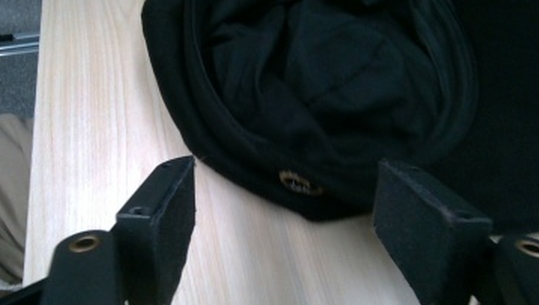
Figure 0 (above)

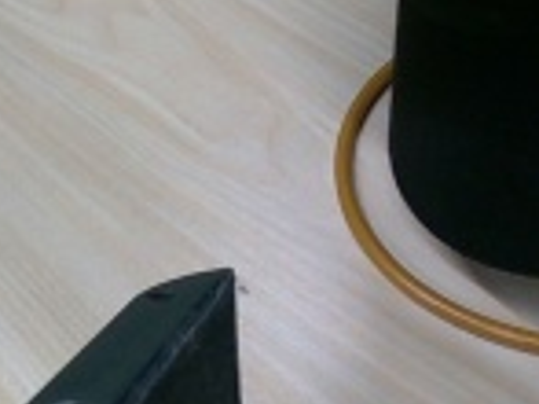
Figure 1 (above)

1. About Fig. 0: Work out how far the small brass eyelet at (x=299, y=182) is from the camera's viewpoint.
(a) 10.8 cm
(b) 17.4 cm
b
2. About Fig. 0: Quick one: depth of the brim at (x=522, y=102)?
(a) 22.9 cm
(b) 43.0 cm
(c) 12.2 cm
a
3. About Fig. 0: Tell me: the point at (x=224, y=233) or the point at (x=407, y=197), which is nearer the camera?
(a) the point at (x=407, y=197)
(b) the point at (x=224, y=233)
a
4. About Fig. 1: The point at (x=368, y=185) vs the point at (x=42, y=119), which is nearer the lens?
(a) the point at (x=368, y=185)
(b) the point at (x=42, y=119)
a
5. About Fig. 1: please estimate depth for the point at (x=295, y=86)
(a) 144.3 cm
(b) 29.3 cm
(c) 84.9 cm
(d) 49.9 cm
b
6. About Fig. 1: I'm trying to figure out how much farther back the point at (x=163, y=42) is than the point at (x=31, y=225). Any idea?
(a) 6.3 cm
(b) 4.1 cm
a
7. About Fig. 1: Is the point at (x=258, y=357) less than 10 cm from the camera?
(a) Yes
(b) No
b
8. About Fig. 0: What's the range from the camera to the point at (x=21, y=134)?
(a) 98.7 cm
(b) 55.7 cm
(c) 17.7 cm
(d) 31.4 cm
d
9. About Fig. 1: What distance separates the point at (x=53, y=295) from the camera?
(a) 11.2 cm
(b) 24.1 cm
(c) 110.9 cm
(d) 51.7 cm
b
